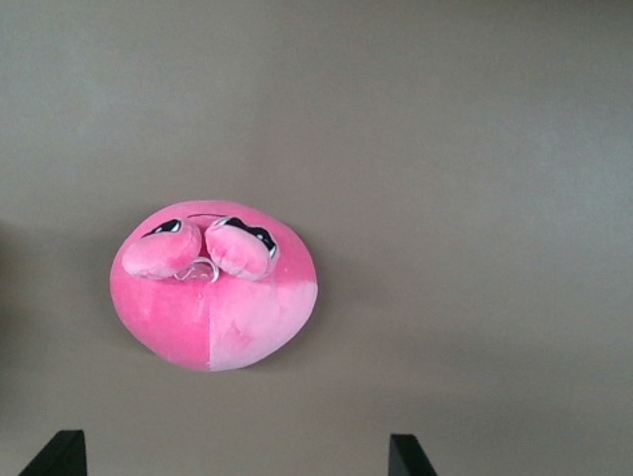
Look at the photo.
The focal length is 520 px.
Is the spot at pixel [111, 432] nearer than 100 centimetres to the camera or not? yes
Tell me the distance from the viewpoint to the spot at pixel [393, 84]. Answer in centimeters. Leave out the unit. 53.9
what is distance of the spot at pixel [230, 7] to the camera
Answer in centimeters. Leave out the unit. 52.6
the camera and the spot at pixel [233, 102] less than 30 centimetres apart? no
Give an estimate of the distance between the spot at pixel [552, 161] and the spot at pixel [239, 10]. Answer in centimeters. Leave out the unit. 35.4
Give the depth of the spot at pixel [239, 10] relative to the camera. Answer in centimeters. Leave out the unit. 52.7
